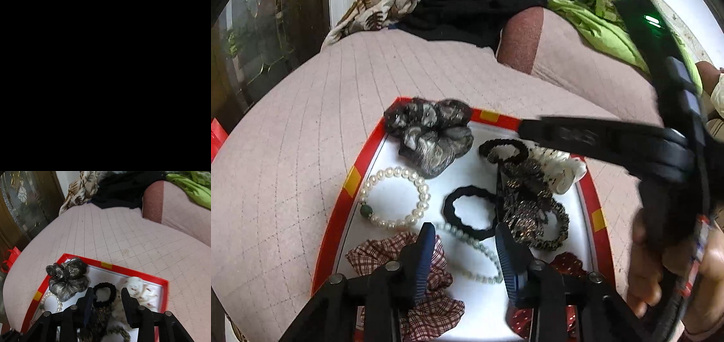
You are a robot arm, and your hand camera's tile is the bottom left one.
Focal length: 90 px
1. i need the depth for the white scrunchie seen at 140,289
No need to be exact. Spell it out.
fourteen centimetres
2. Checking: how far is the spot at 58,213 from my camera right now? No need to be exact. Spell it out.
eighty-four centimetres
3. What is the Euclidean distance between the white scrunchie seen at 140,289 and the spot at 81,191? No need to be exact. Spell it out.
sixty-four centimetres
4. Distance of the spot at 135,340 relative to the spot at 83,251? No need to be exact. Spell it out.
twenty-six centimetres
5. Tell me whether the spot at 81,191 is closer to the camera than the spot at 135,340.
no
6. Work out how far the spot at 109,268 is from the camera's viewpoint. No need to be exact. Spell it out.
twenty centimetres
